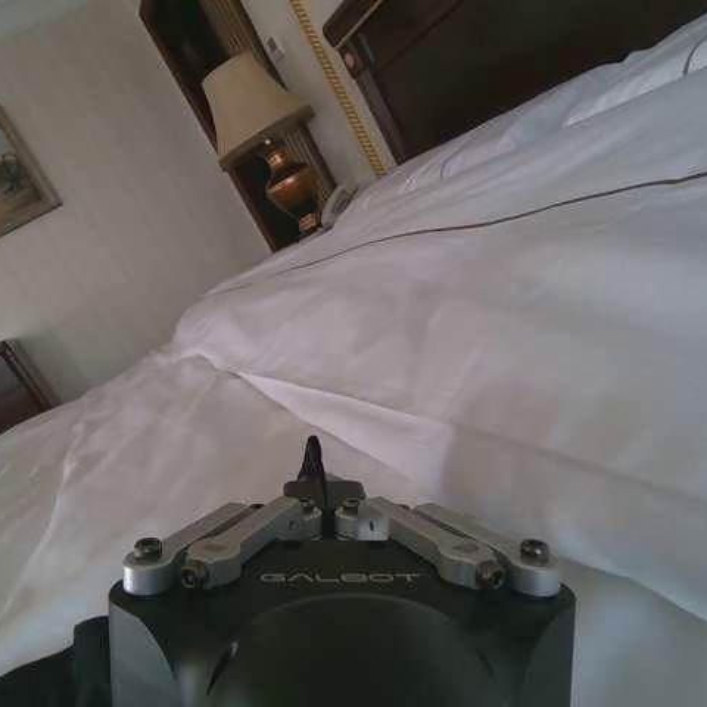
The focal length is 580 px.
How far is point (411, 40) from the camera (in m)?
1.601
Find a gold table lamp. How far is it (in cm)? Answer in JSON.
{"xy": [251, 109], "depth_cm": 213.1}
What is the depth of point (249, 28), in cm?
236.7
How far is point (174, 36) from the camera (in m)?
3.239
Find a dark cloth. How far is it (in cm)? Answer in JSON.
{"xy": [41, 678], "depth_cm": 28.5}
